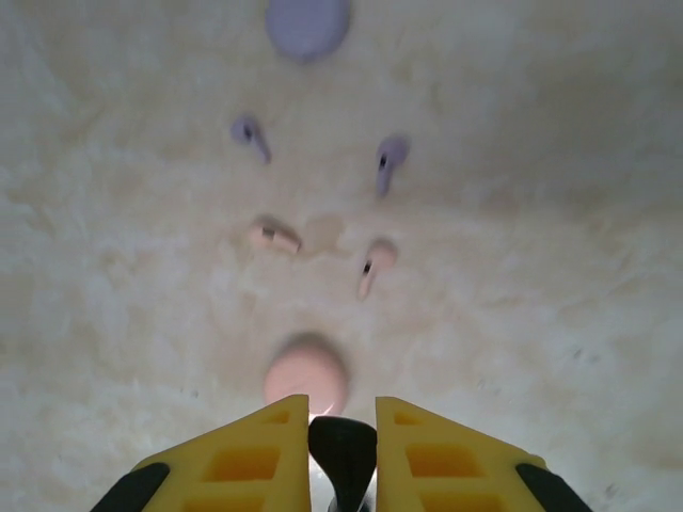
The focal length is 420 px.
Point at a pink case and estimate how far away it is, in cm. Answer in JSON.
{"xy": [305, 373], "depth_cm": 23.3}
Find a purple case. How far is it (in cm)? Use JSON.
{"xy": [307, 24], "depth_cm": 24.0}
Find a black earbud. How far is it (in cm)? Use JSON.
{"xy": [343, 450], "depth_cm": 9.2}
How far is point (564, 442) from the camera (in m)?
0.221
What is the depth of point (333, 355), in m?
0.247
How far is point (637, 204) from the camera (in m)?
0.217
